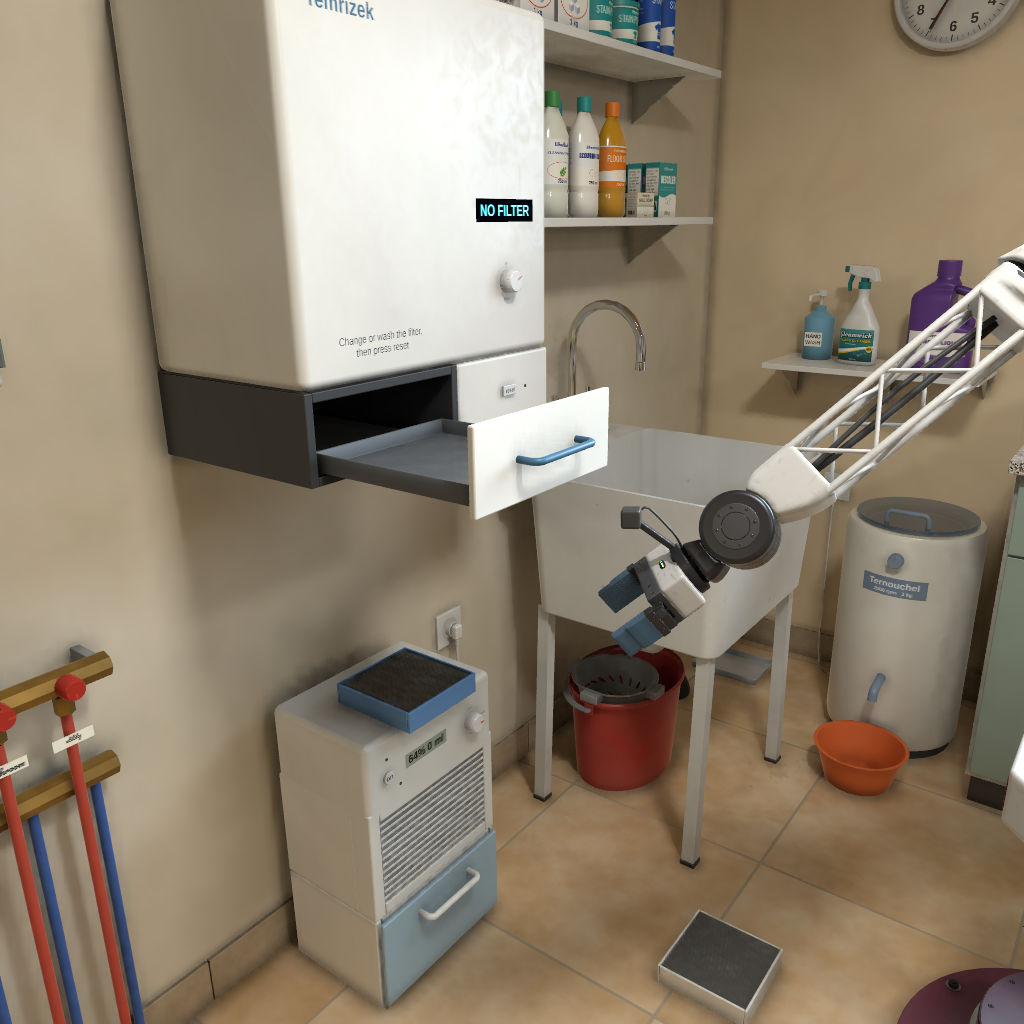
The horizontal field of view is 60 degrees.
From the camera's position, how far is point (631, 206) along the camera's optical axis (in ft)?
6.700

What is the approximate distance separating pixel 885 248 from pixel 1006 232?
0.990ft

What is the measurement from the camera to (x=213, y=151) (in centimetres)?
113.2

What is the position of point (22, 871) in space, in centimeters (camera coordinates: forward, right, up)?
(124.5, -69.5, -51.0)

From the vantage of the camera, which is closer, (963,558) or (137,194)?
(137,194)

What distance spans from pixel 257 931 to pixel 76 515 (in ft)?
3.060

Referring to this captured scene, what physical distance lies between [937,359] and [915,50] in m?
1.762

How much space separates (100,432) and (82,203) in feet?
1.047

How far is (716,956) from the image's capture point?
1700 mm

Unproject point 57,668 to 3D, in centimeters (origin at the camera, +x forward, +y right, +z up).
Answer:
(124.5, -64.5, -22.2)

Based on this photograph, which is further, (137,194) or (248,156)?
(137,194)

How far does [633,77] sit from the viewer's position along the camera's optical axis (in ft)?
7.162

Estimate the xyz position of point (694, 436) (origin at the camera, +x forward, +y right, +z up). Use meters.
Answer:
(2.297, 0.478, 0.198)

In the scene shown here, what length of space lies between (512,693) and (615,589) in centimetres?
122.0

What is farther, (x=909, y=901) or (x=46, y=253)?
(x=909, y=901)

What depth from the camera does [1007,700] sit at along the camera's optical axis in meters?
2.019

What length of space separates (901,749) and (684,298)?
4.678 ft

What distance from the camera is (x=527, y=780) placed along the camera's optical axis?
2304 millimetres

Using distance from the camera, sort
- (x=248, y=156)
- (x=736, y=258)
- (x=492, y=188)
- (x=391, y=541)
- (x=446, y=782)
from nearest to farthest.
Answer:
(x=248, y=156) → (x=492, y=188) → (x=446, y=782) → (x=391, y=541) → (x=736, y=258)

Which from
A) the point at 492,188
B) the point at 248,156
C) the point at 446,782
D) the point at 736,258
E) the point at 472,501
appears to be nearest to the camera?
the point at 472,501

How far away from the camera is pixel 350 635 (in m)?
1.788

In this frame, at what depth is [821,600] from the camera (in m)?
2.867

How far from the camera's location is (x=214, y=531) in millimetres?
1480
